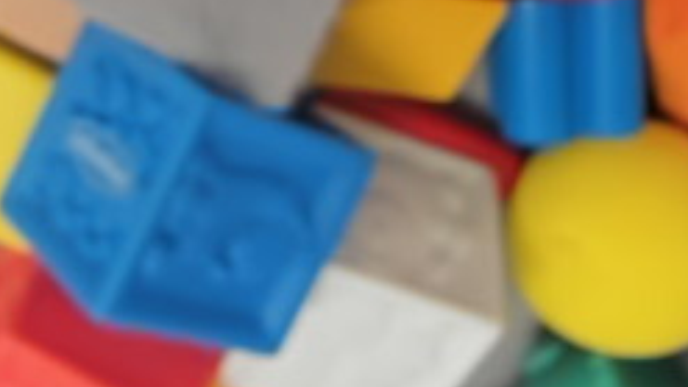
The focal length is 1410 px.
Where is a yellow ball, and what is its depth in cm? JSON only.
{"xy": [633, 229], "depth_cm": 35.1}
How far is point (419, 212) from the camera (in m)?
0.356
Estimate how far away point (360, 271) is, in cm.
33.3
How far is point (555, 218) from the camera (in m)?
0.359
